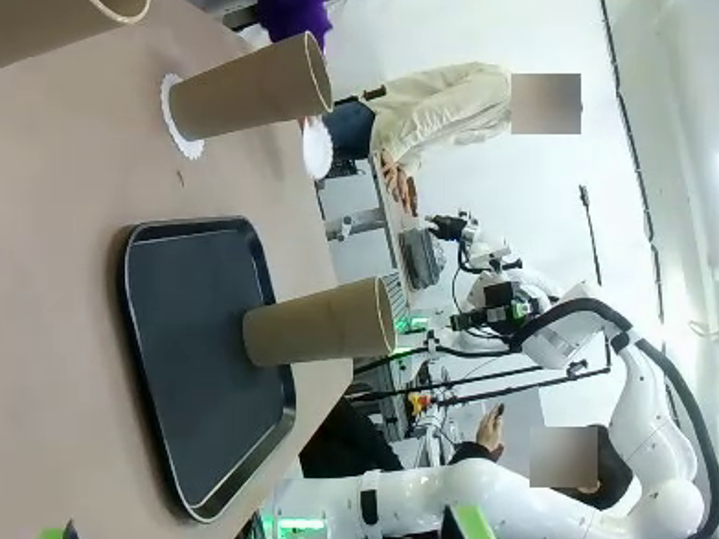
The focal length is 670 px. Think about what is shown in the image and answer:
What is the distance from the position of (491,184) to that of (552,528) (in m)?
2.679

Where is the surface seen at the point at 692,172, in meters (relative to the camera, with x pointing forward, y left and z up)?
(3.722, -2.053, 0.605)

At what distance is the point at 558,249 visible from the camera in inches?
136.13

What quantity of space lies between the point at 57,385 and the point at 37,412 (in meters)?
0.029

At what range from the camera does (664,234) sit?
3.792m

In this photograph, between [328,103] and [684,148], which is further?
[684,148]

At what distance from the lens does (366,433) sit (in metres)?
2.016

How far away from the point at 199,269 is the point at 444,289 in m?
2.401

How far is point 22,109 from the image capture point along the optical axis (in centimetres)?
41.4

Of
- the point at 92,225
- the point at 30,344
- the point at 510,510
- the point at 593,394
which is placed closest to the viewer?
the point at 30,344

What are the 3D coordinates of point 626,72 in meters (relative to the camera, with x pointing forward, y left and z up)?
(3.679, -1.619, 1.176)

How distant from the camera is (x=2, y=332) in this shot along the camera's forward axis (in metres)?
0.355

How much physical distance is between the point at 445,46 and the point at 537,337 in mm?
2621

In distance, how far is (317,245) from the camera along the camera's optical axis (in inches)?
45.25

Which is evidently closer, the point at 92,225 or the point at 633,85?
the point at 92,225

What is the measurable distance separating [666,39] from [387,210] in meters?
2.476

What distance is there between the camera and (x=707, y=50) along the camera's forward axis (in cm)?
318.8

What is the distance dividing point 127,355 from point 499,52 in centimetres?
325.4

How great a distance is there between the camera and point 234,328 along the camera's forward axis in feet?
2.327

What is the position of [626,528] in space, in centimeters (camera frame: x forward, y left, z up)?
(94.1, -43.1, -39.9)

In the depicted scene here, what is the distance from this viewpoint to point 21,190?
398 millimetres

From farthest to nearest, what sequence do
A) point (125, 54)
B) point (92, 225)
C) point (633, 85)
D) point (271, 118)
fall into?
point (633, 85), point (271, 118), point (125, 54), point (92, 225)
